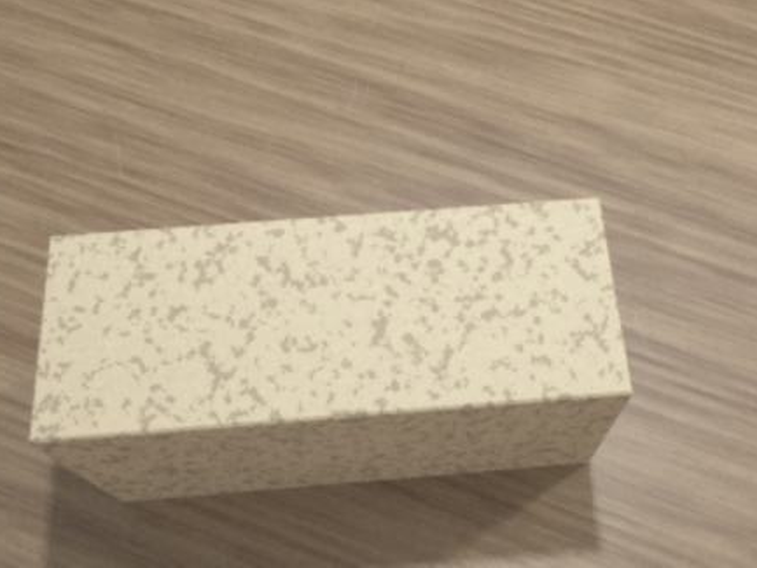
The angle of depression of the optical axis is 66°.
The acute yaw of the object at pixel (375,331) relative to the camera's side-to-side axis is 3°.
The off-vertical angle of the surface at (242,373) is 90°.
